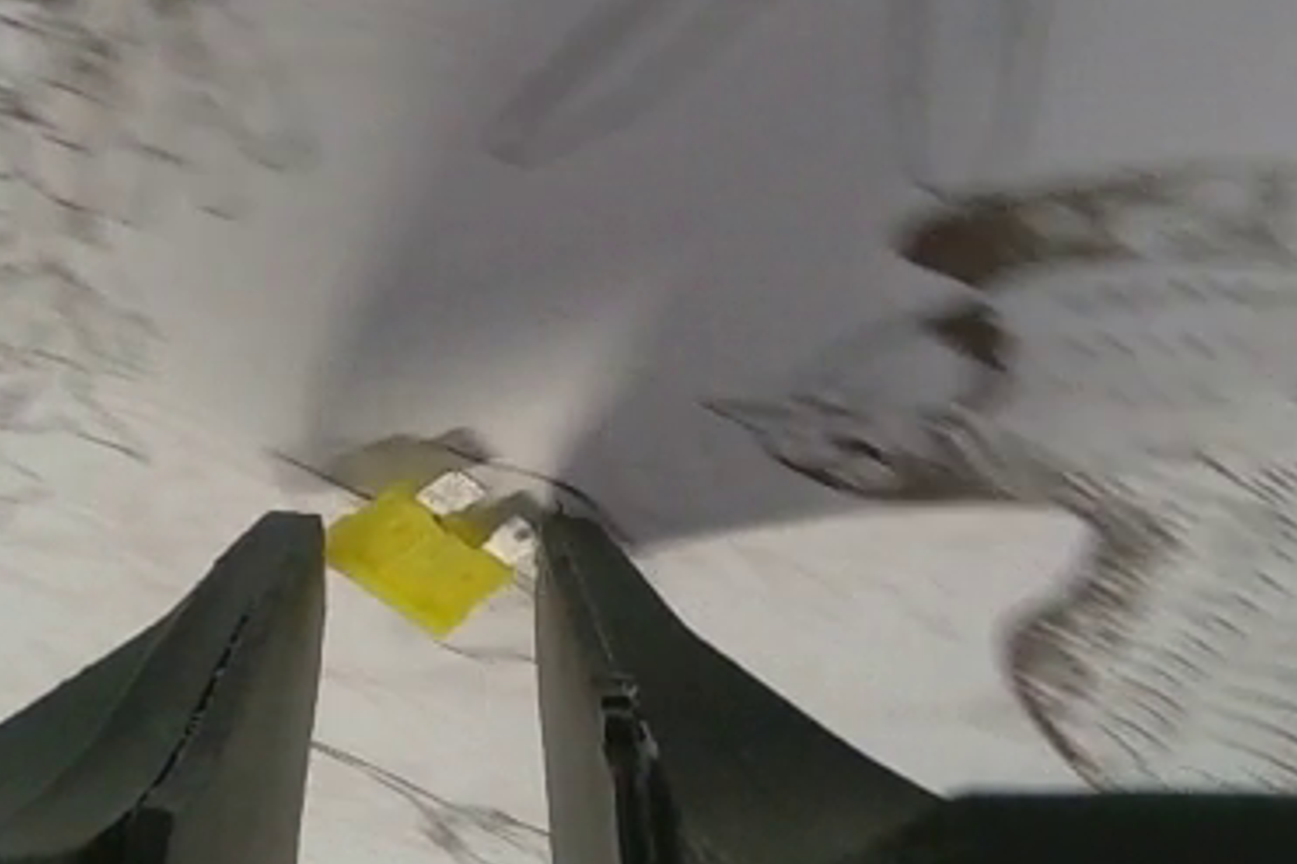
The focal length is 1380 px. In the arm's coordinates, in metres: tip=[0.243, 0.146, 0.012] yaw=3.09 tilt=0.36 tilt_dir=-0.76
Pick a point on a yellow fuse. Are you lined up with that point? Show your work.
Yellow fuse: at (389, 547)
Where the gripper would land: (403, 523)
Gap right in the image ≈ -0.001 m
Gap up in the image ≈ -0.003 m
Image right, in the arm's axes = (cos(yaw), sin(yaw)) = (cos(3.09), sin(3.09)) = (-0.999, 0.052)
Image up, in the arm's axes = (-sin(yaw), cos(yaw)) = (-0.052, -0.999)
Move = gap right * image right + gap up * image up = -0.001 * (-0.999, 0.052) + (-0.003) * (-0.052, -0.999) = (0.001, 0.003) m
New position = tip + move = (0.243, 0.146) + (0.001, 0.003) = (0.244, 0.149) m
Distance to move = sqrt(0.001^2 + 0.003^2) = 0.003 m
Lined up (within 0.02 m)? 0.003 < 0.02, so yes
